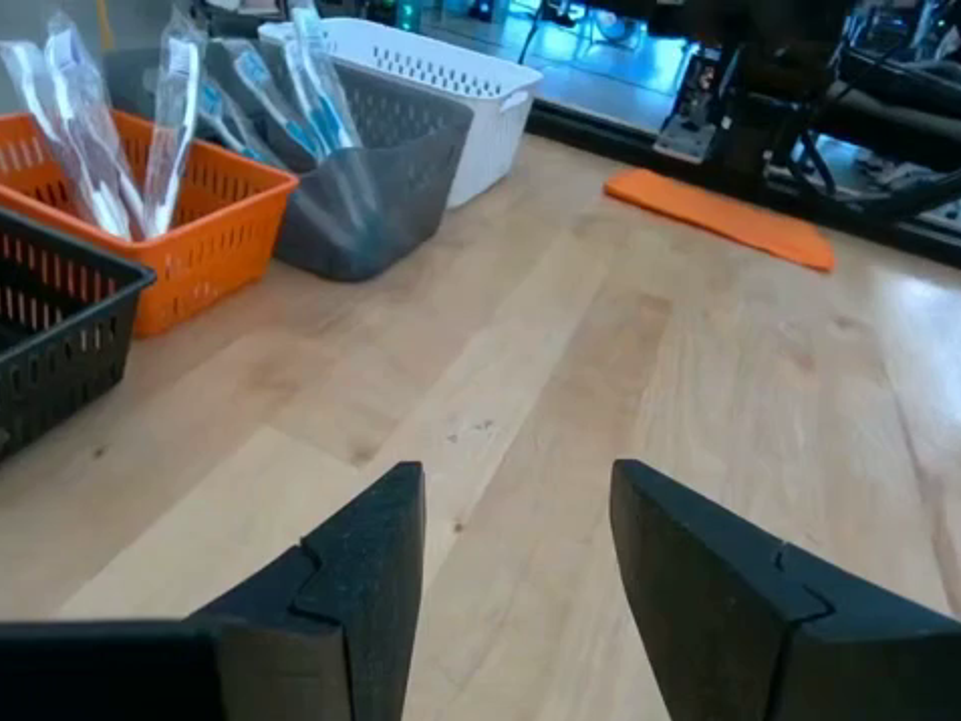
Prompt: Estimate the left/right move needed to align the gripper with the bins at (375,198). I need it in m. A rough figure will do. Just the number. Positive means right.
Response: -0.05

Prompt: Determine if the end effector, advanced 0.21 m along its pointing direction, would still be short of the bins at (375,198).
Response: Yes.

